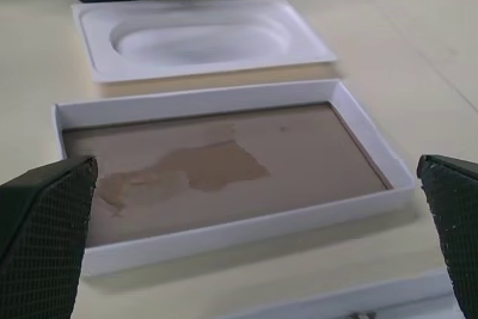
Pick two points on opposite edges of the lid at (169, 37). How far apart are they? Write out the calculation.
True size ≈ 17.3 cm
Endpoints: (84, 44), (310, 28)
Apparent size = √((310 − 84)² + (44 − 28)²) = 227 px
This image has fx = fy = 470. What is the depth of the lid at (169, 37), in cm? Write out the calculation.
Distance from the camera = focal length × true size / apparent size = 470 × 17.3 / 227 = 35.8 cm
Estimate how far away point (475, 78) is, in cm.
35.8
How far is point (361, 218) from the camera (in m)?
0.249
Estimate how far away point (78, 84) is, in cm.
29.3
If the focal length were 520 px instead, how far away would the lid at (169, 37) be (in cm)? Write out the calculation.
Distance from the camera = focal length × true size / apparent size = 520 × 17.3 / 227 = 39.6 cm
